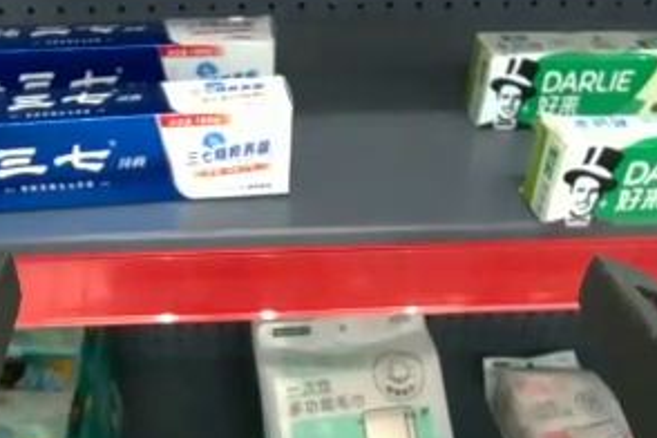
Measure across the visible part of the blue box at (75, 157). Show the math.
True size ≈ 6.3 cm
Edges: (71, 89), (78, 205)
Size in pixels = √((78 − 71)² + (205 − 89)²) = 116 px
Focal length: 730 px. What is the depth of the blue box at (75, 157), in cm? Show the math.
Distance from the camera = focal length × true size / size in pixels = 730 × 6.3 / 116 = 39.6 cm
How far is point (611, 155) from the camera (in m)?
0.38
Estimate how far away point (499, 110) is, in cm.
47.6
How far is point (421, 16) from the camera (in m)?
0.60
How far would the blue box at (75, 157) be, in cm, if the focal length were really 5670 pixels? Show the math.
Distance from the camera = focal length × true size / size in pixels = 5670 × 6.3 / 116 = 307.9 cm
